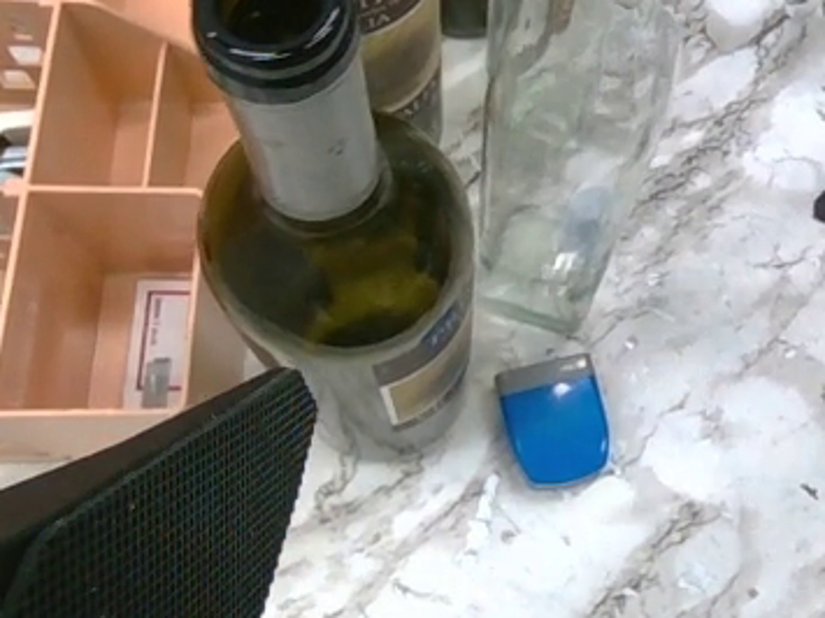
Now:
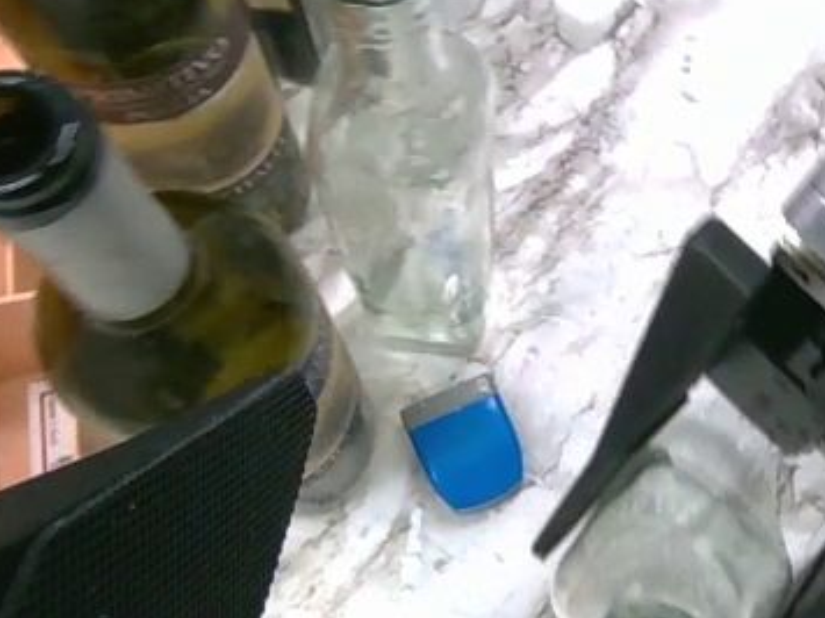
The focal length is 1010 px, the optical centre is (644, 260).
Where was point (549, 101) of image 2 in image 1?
[686, 95]
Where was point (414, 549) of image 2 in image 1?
[484, 516]
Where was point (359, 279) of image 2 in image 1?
[486, 235]
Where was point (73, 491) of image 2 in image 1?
on the gripper
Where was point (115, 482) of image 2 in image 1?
on the gripper
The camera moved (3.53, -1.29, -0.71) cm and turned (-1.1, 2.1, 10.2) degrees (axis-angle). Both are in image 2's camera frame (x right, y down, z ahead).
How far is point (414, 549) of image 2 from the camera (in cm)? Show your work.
In image 1: (484, 516)
Lens distortion: small
With the camera's turn undone = (484, 516) rotated by (1.1, -2.1, -10.2) degrees = (493, 524)
Disparity in x = 493 - 414 = 79 px
Pixels from centre = 493 - 644 = -151 px
Depth = (focal length * move right - pixels from centre * move ahead) / disparity = (1010 * 3.53 - (-151) * (-0.71)) / 79 = (3565.3 - 107.21) / 79 = 3458.09 / 79 = 43.8 cm
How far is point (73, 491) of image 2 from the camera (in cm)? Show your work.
In image 1: it moves with the camera, so can't triangulate
Depth by eye: about 9.4 cm
